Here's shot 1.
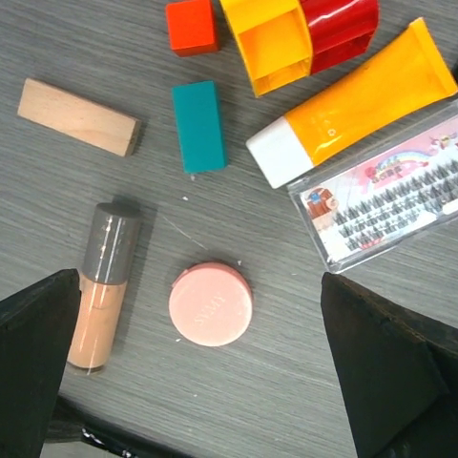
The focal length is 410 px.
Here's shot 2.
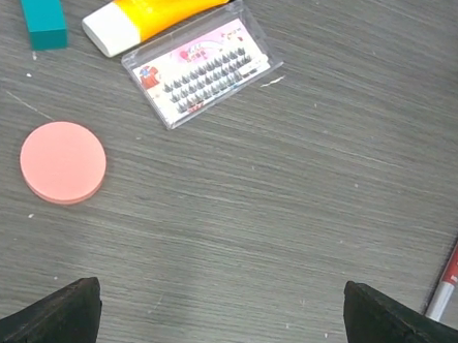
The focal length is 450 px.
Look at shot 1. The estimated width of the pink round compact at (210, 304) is 0.05 m.
